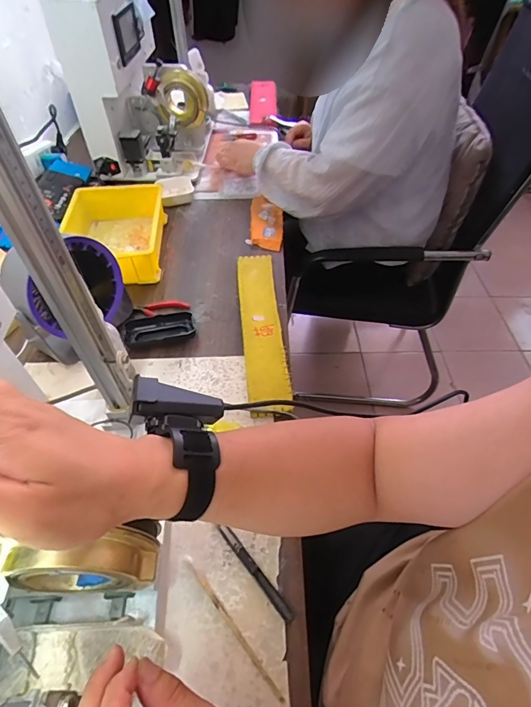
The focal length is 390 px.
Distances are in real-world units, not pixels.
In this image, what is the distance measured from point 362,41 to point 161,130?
423 mm

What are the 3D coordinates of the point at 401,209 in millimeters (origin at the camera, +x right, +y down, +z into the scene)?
(295, -311, 853)

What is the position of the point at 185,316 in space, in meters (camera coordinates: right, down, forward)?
(-0.133, -0.062, 0.656)

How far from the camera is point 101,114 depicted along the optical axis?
31.98 inches

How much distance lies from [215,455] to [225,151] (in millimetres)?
805

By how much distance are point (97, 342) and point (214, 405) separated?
0.543ft

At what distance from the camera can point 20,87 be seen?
0.903 m

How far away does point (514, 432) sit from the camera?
0.266 meters

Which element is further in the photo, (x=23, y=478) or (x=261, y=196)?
(x=261, y=196)

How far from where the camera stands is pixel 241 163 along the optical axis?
2.953 ft

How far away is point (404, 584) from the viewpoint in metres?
0.425

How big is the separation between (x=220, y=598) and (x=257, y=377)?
287mm

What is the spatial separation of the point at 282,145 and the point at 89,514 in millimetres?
846

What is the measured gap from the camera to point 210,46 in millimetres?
1836

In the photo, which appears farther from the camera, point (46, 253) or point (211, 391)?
point (211, 391)

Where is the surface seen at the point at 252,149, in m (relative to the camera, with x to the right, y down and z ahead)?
(-0.029, -0.474, 0.915)

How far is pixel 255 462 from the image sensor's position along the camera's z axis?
30.3 cm

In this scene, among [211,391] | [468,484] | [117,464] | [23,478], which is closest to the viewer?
[23,478]

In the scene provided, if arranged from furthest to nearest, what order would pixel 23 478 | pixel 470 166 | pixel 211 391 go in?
pixel 470 166 → pixel 211 391 → pixel 23 478

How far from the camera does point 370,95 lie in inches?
25.37

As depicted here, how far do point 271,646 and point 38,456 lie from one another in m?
0.319

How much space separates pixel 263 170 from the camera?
33.09 inches

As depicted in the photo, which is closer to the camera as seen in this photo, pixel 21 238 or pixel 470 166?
pixel 21 238
